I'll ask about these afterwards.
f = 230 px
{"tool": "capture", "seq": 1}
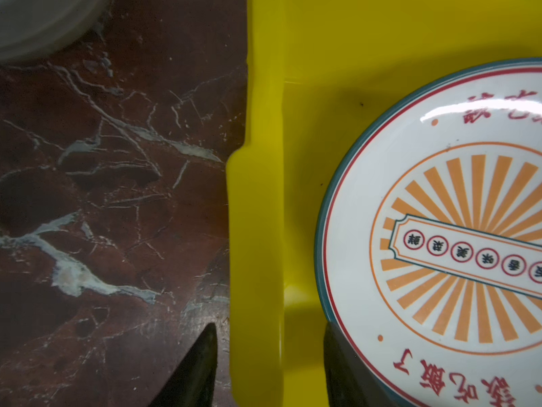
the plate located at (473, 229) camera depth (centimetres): 14.3
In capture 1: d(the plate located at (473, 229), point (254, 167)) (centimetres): 14.9
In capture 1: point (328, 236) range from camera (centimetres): 14.8
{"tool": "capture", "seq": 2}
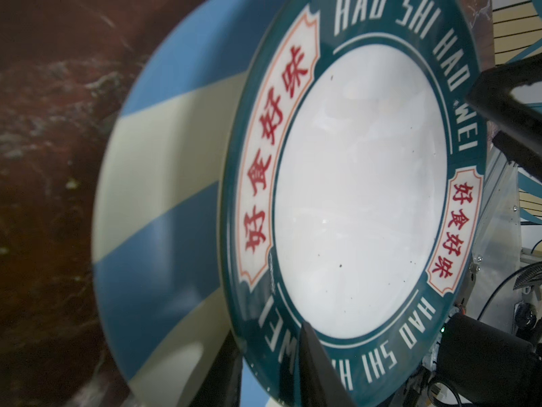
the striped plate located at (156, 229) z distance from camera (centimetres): 8.2
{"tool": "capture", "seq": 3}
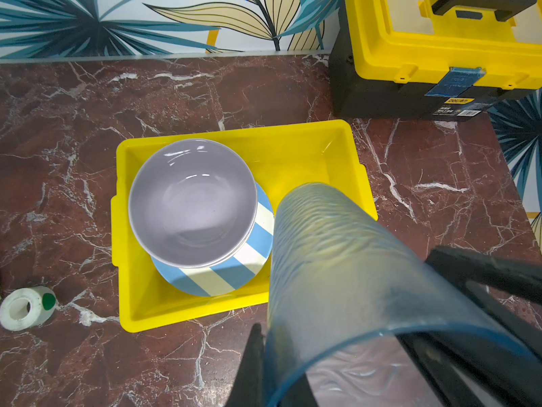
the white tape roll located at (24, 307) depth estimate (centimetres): 34.1
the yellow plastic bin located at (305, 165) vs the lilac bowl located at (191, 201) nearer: lilac bowl
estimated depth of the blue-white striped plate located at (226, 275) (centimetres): 36.3
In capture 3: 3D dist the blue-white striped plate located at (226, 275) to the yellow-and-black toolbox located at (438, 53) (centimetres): 45.5
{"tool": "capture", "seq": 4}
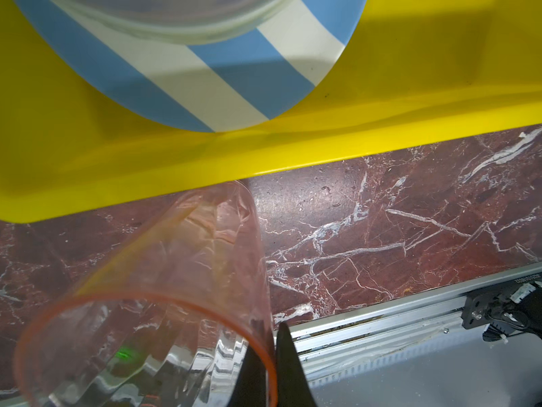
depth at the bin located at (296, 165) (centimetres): 11.6
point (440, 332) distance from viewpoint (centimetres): 37.4
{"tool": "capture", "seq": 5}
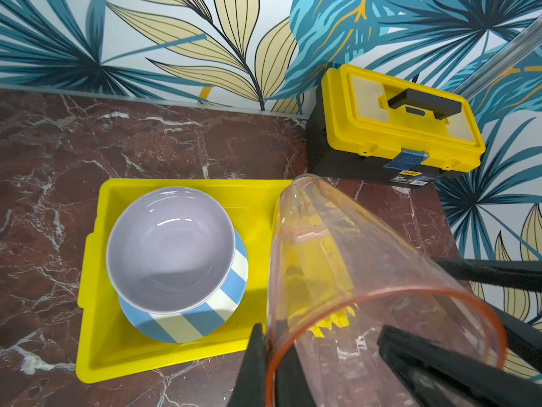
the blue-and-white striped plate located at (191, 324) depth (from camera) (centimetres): 35.8
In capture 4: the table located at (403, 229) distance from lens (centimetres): 27.8
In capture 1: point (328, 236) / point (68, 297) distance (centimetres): 17.7
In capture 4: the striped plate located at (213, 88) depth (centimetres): 14.9
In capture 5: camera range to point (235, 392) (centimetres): 6.2
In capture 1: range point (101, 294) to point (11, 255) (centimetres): 5.6
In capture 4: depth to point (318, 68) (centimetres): 15.2
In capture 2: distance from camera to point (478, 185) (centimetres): 16.6
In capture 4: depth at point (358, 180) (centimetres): 24.1
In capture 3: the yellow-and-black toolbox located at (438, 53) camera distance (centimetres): 34.5
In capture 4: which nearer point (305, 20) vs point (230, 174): point (230, 174)
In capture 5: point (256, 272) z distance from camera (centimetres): 44.3
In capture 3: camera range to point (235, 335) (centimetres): 38.0
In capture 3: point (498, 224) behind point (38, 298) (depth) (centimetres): 15.6
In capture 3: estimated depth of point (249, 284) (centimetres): 38.6
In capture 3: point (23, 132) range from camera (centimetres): 41.2
